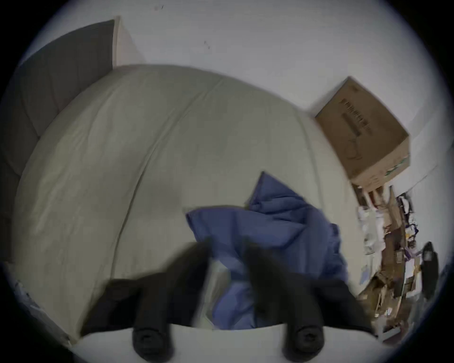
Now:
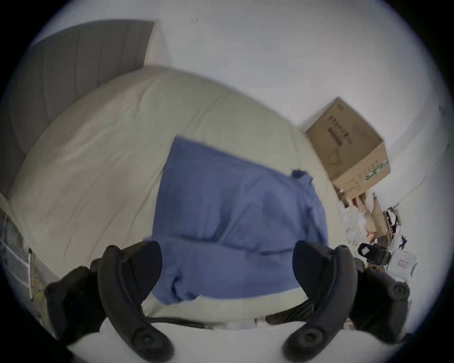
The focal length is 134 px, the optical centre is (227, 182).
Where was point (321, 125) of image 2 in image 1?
[332, 108]
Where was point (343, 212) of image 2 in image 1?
[363, 220]
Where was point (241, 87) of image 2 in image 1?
[232, 71]
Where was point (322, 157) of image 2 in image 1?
[337, 149]
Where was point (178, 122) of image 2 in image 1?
[133, 153]
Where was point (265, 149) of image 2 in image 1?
[270, 163]
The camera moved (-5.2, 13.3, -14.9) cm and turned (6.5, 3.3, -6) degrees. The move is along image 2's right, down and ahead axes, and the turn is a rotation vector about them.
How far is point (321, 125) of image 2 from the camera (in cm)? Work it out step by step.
In image 1: (332, 108)
Lens distortion: too large to triangulate
Estimated depth ≈ 93.4 cm
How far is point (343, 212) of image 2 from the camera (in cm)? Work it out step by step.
In image 1: (363, 220)
Lens distortion: too large to triangulate
Estimated depth ≈ 58.7 cm
